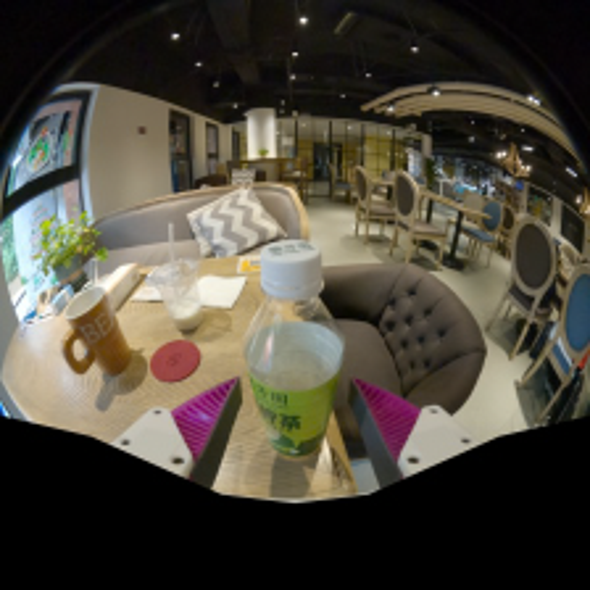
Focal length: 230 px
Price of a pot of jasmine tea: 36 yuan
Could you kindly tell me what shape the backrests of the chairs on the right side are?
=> oval
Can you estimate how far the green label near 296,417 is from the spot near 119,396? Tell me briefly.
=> About 301 millimetres.
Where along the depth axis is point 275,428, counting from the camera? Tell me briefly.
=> Roughly 142 millimetres from the viewpoint.
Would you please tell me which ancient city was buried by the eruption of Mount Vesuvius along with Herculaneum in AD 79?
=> Pompeii
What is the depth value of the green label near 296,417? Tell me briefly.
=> Its depth is about 127 millimetres.
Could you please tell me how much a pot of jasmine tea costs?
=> 36 yuan
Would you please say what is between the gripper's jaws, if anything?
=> a plastic bottle
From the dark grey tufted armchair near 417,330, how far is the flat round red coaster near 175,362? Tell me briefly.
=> Just about 614 millimetres.
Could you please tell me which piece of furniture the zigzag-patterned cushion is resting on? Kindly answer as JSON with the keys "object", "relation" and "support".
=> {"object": "zigzag-patterned cushion", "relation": "on", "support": "sofa"}
